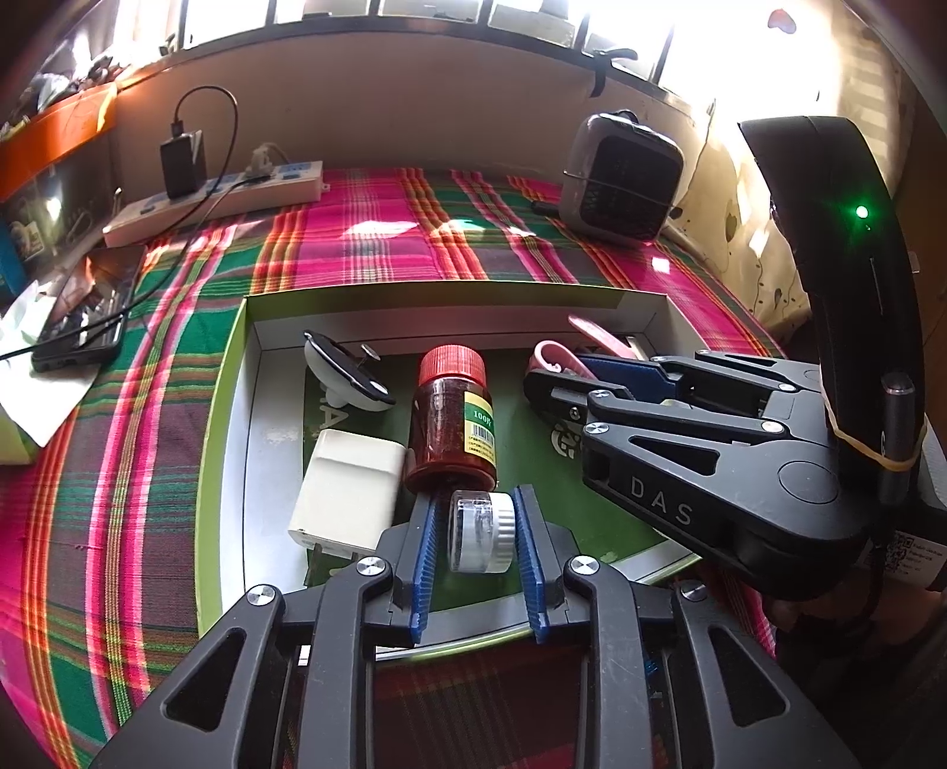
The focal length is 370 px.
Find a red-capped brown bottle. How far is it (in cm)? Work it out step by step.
Pixel: (452, 414)
Endpoints: (411, 418), (493, 417)
Apparent span = sqrt((493 - 411)**2 + (418 - 417)**2) = 82 px
Physical span ~ 2.9 cm
Depth = focal length * physical span / apparent span = 370 * 2.9 / 82 = 13.1 cm
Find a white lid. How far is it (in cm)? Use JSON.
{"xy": [504, 533], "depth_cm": 10.3}
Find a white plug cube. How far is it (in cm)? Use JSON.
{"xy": [347, 491], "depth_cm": 10.9}
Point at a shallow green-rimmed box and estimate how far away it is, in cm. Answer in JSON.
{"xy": [225, 385], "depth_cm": 11.3}
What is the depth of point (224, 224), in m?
0.247
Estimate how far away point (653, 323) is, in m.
0.218
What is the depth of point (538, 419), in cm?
16.8
